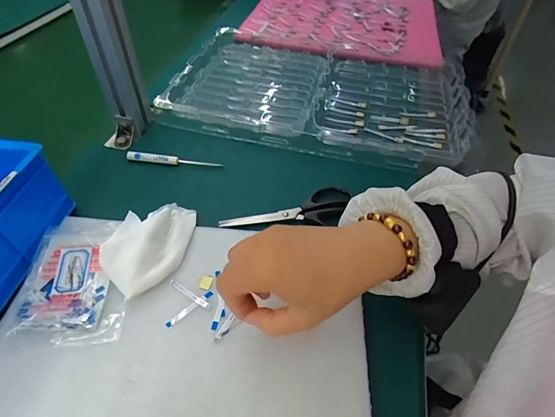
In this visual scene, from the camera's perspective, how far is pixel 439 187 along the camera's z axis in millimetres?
331

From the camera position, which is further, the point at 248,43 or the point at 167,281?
the point at 248,43

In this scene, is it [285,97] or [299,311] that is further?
[285,97]

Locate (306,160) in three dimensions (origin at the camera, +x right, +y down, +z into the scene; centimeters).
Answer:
(4.1, -6.8, 50.3)

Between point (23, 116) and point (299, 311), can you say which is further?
point (23, 116)

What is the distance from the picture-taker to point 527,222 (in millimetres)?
315

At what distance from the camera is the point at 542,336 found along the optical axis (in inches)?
9.78

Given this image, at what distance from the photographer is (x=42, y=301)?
33.2cm

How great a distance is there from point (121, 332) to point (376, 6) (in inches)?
32.89

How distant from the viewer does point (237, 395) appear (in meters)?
0.290

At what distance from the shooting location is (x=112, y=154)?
49.3 cm

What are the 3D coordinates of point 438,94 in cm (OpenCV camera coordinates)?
(27.1, -19.1, 60.2)

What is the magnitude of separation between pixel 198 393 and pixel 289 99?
1.533 feet

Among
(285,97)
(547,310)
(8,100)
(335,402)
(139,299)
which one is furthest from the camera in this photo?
(8,100)

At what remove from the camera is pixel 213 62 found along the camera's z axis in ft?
2.206

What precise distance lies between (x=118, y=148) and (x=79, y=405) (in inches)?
13.27

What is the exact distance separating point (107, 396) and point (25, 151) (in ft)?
0.845

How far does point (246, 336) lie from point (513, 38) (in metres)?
1.677

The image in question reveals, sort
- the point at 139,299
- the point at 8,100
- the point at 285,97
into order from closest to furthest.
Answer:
1. the point at 139,299
2. the point at 285,97
3. the point at 8,100

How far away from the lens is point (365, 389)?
11.69 inches

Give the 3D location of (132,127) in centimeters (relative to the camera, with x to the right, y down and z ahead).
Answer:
(-21.1, -11.8, 51.9)

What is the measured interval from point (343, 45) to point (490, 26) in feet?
2.981

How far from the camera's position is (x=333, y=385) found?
11.75 inches
